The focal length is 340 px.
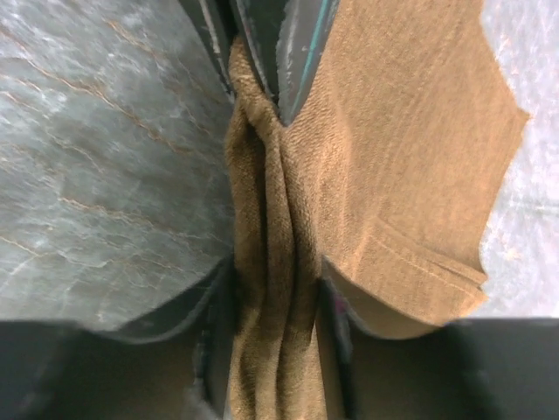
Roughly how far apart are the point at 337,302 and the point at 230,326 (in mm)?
45

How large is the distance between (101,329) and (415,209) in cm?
19.4

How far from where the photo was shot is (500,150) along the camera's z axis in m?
0.294

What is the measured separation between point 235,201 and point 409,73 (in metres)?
0.144

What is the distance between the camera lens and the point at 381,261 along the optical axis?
0.212 metres

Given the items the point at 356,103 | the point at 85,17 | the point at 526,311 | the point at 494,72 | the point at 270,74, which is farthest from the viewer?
the point at 526,311

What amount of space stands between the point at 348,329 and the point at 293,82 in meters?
0.057

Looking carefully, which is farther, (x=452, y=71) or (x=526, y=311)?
(x=526, y=311)

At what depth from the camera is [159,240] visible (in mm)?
131

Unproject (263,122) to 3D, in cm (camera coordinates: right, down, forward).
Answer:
(-0.4, -2.5, 9.5)

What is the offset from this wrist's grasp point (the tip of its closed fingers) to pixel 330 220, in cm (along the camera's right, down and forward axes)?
(2.8, -1.6, 2.1)

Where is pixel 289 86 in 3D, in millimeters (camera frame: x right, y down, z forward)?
(3, -29, 80)

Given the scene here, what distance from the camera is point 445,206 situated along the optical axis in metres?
0.253

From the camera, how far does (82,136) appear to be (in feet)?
0.360

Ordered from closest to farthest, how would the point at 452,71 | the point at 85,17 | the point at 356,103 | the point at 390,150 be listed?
the point at 85,17 → the point at 356,103 → the point at 390,150 → the point at 452,71

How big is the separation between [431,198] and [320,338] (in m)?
0.166

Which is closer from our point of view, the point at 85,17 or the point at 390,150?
the point at 85,17

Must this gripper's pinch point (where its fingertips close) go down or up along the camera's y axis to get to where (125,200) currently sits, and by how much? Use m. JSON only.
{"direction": "up", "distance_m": 0.024}

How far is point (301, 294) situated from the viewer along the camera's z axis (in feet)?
0.416

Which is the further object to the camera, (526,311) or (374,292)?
(526,311)

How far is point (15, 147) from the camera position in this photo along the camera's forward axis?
0.100 meters

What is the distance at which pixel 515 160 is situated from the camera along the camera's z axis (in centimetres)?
32.4

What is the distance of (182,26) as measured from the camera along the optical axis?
0.122 m

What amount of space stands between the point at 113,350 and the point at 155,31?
0.111m

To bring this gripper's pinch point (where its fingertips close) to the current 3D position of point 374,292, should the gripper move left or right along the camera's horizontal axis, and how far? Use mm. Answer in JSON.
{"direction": "right", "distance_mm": 62}

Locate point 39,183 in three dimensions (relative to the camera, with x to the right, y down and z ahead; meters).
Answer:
(-0.074, -0.009, 0.105)

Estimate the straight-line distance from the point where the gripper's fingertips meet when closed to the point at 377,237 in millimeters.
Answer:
86
